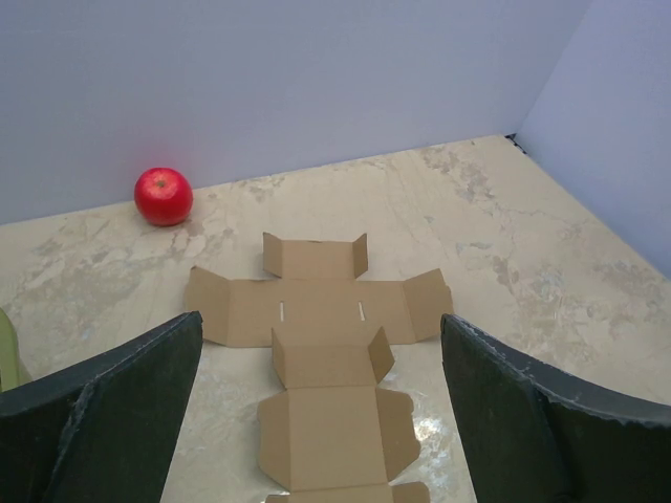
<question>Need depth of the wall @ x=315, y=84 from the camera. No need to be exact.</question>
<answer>60 centimeters or so.</answer>
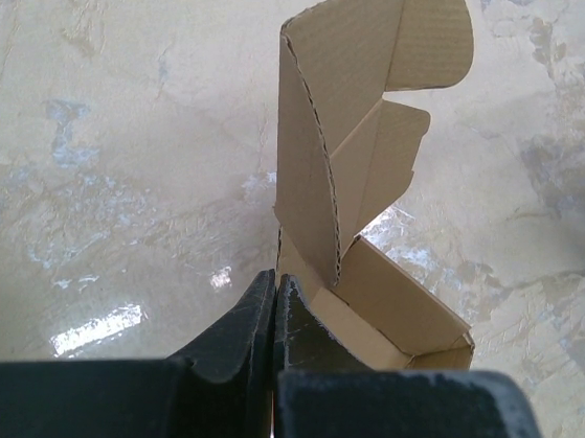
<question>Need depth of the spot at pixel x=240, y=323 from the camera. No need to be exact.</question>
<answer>10 centimeters or so.</answer>
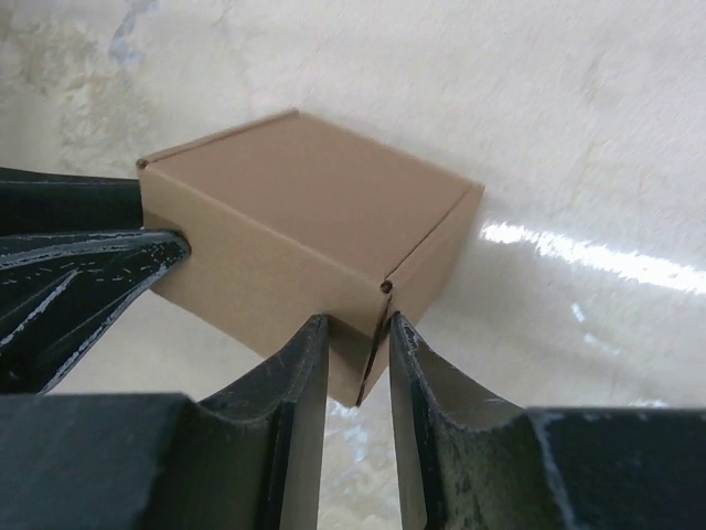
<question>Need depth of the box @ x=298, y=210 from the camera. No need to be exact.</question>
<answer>16 centimeters or so.</answer>
